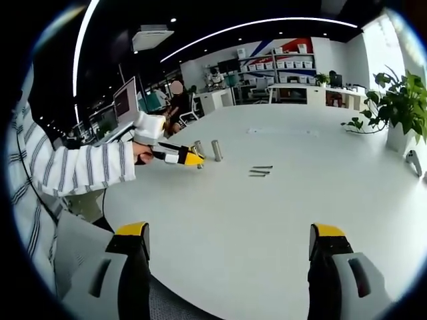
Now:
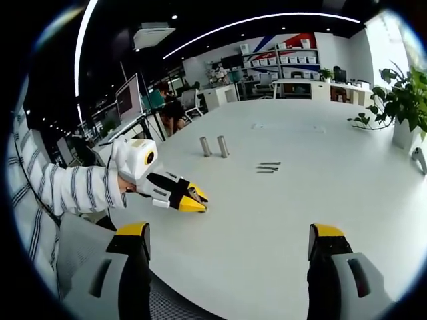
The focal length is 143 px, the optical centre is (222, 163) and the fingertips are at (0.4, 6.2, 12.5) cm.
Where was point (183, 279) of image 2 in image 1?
[179, 279]
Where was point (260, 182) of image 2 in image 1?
[254, 185]
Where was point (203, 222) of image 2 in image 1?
[198, 224]
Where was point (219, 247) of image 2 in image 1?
[215, 248]
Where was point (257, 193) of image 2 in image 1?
[250, 196]
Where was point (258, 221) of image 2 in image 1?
[251, 223]
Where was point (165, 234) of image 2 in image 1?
[162, 236]
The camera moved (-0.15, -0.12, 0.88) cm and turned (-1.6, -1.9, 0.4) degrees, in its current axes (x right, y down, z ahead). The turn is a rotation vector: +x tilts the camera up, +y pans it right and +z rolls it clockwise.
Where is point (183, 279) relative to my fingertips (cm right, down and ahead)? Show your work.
In image 1: (179, 279)
Lens distortion: too large to triangulate
Estimated depth ≈ 16.3 cm
Right of the camera ≈ -6.2 cm
Down from the camera ≈ 18.2 cm
Offset = (right, down, depth) - fingertips = (-6.2, 18.2, 16.3) - (0.4, 6.2, 12.5) = (-6.6, 12.0, 3.8) cm
Between the fingers? no
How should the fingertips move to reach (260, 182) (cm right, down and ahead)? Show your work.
In image 1: (254, 185)
Lens distortion: small
With the camera's turn undone = (254, 185) rotated by (1.6, 1.9, -0.4) degrees = (259, 181)
Shift in x = 259 - 260 = -1 px, too small to triangulate
Estimated depth ≈ 30.5 cm
Right of the camera ≈ 8.4 cm
Down from the camera ≈ 4.1 cm
Offset = (right, down, depth) - fingertips = (8.4, 4.1, 30.5) - (0.4, 6.2, 12.5) = (8.0, -2.1, 18.0) cm
Between the fingers? no
